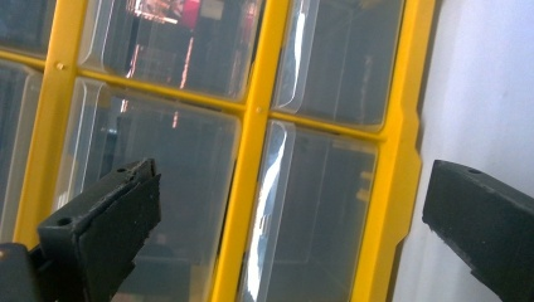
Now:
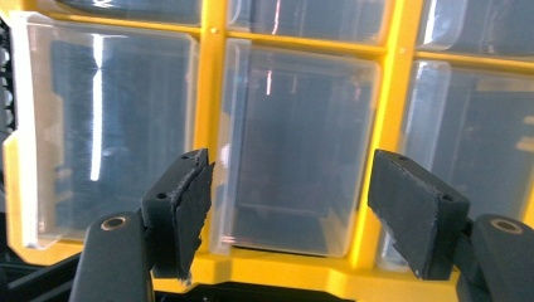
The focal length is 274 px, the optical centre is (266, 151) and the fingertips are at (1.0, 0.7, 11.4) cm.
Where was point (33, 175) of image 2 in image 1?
out of view
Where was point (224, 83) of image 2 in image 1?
[69, 125]
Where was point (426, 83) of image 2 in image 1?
[277, 141]
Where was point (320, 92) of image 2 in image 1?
[181, 140]
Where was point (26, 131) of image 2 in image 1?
out of view
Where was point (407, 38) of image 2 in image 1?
[262, 99]
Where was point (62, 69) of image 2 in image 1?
out of view
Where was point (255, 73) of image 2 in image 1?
[108, 116]
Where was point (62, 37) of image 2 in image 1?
out of view
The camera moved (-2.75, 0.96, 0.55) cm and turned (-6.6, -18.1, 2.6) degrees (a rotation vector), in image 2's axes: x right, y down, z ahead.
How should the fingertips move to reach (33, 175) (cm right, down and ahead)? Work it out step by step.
In image 1: out of view, so can't triangulate
Estimated depth ≈ 14.2 cm
Right of the camera = (x − centre x) × depth / focal length = (33 − 266) × 14.2 / 274 = -12.1 cm
Down from the camera = (y − centre y) × depth / focal length = (175 − 151) × 14.2 / 274 = 1.2 cm
From the fingertips = (right, down, depth) − fingertips = (-12.1, 1.2, 14.2) − (1.0, 0.7, 11.4) = (-13.1, 0.5, 2.8) cm
If I closed now, would that point be between the fingertips? no
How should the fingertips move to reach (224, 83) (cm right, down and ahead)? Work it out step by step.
In image 1: (69, 125)
Lens distortion: small
Corrected for the turn = (69, 125) rotated by (6.6, 18.1, -2.6) degrees = (176, 105)
Parallax in x = 176 − 224 = -48 px
Pixels from centre = 176 − 266 = -90 px
Depth = (focal length × move right − pixels from centre × move ahead) / parallax = (274 × (-2.75) − (-90) × 0.55) / (-48) = (-753.5 − (-49.5)) / (-48) = -704 / (-48) = 14.7 cm
Right of the camera = (x − centre x) × depth / focal length = (224 − 266) × 14.7 / 274 = -2.3 cm
Down from the camera = (y − centre y) × depth / focal length = (83 − 151) × 14.7 / 274 = -3.6 cm
From the fingertips = (right, down, depth) − fingertips = (-2.3, -3.6, 14.7) − (1.0, 0.7, 11.4) = (-3.3, -4.3, 3.3) cm
If I closed now, would that point be between the fingertips? no
